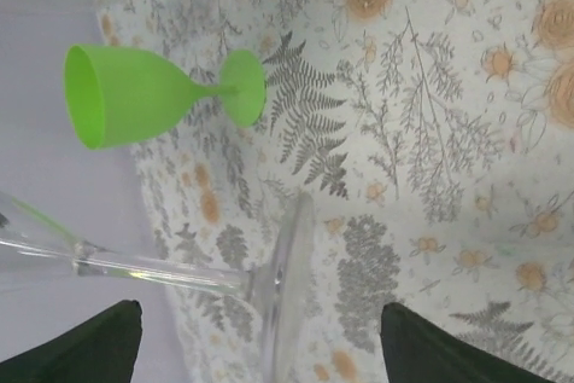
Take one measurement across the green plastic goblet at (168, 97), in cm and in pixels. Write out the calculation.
True span ≈ 18.3 cm
Endpoints: (65, 97), (264, 97)
Span in pixels = 264 - 65 = 199 px
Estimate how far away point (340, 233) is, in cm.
43.0
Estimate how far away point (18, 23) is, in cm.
64.0
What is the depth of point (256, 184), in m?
0.505
